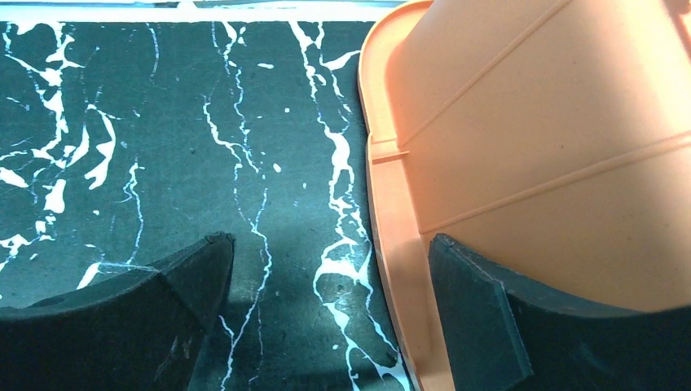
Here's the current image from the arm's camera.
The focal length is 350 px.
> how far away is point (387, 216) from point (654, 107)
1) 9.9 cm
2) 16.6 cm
1
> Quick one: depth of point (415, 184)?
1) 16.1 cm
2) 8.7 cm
1
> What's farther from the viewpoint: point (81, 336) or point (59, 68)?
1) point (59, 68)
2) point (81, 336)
1
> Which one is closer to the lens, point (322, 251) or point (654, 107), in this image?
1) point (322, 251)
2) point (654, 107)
2
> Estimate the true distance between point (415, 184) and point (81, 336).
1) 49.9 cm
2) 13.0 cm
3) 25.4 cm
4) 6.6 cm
2
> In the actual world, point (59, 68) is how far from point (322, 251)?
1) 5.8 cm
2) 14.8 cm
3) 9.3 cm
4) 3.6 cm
2
